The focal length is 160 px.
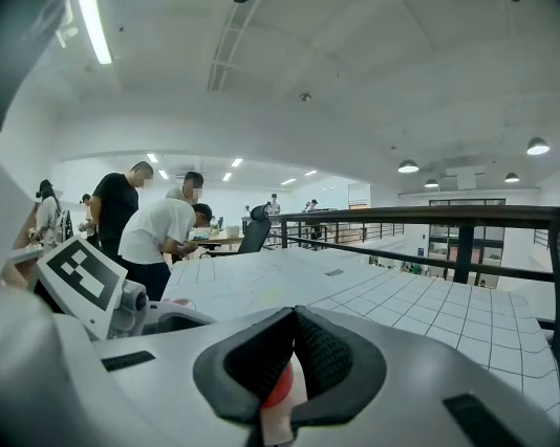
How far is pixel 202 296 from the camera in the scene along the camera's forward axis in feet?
1.413

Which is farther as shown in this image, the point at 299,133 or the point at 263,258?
the point at 299,133

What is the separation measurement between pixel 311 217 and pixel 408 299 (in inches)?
35.27

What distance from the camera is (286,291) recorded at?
459 mm

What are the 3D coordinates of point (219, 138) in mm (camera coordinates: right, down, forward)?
(-1108, -1524, 2630)

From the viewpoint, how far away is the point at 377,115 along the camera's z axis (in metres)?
2.852

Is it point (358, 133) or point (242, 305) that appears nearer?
point (242, 305)

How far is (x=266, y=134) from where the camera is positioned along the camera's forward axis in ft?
9.725

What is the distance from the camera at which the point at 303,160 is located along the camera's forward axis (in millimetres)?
3409

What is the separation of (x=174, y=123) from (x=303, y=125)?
8.422 ft

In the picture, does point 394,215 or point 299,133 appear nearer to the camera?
point 394,215

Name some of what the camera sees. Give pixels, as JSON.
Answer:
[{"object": "apple", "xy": [280, 384]}]

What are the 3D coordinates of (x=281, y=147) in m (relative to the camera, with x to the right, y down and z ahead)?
(0.011, -1.597, 3.142)

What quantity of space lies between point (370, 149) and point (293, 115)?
8.640 ft

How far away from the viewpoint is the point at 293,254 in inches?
36.60

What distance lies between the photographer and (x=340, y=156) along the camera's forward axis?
12.316ft

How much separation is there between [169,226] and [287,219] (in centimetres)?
97.6

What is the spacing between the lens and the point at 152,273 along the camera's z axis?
914 mm
